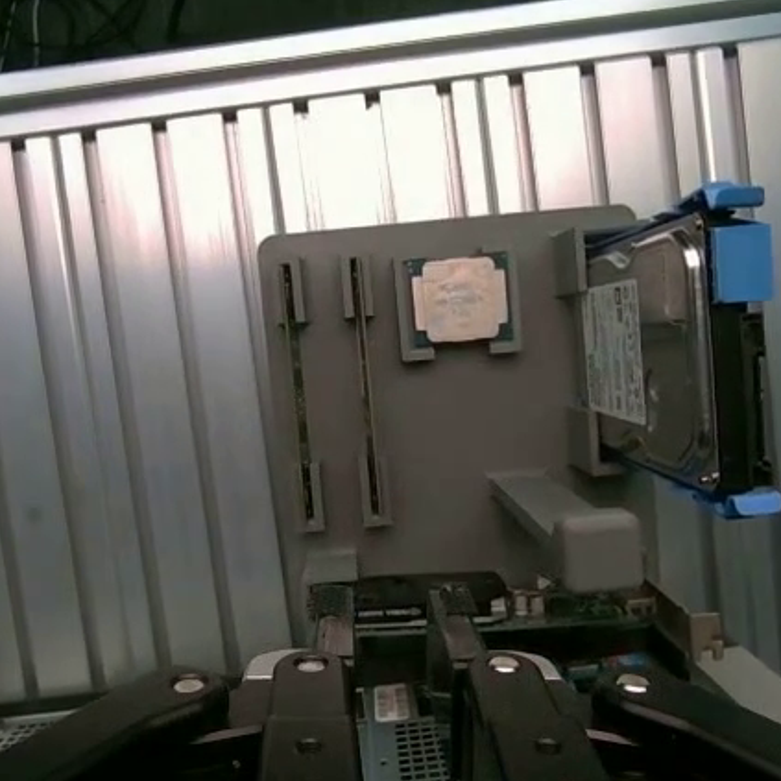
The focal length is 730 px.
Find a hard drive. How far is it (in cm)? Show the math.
Position in the image: (672, 346)
Edges: (673, 217), (679, 483)
Span in pixels = sqrt((679 - 673)^2 + (483 - 217)^2) = 266 px
True span: about 10.2 cm
Distance from the camera = focal length * true span / span in pixels = 730 * 10.2 / 266 = 28.0 cm
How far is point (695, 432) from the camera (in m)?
0.26
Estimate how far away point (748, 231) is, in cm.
24.5
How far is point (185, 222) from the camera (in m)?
0.41
